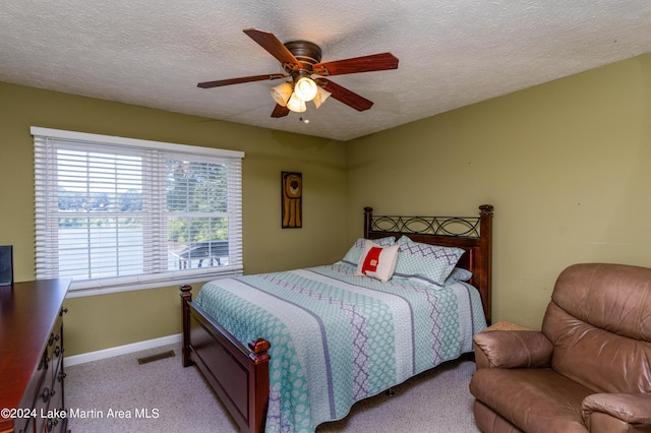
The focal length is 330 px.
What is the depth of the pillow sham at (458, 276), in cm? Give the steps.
Edge pixels: (445, 280), (472, 276)
True size ≈ 24.9 cm
Size in the image = √((472 - 445)² + (280 - 276)²) = 27 px
Depth = focal length · true size / size in the image = 330 · 24.9 / 27 = 304.3 cm
